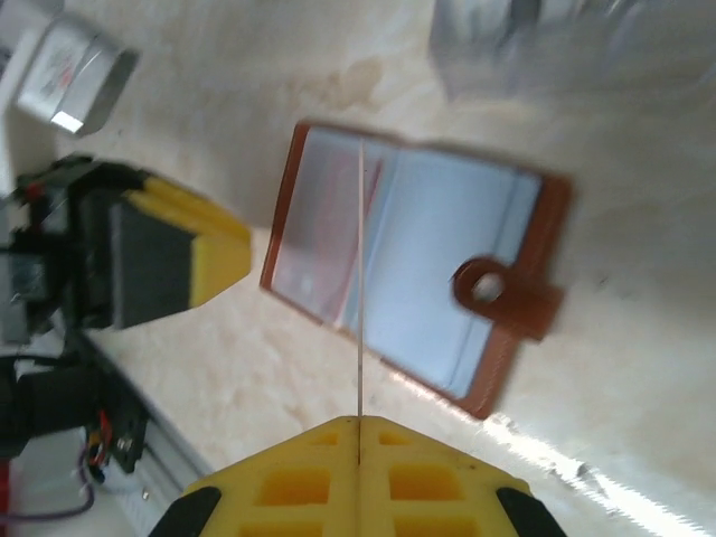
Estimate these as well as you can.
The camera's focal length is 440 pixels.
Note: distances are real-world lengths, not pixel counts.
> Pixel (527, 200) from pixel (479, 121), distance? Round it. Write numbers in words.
five centimetres
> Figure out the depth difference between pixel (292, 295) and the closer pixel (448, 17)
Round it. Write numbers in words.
six centimetres
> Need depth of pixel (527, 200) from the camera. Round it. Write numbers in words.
seventeen centimetres
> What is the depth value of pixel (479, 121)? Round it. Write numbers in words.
nineteen centimetres
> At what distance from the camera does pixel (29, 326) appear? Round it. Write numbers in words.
eighteen centimetres
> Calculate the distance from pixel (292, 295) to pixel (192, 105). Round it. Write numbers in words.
nineteen centimetres
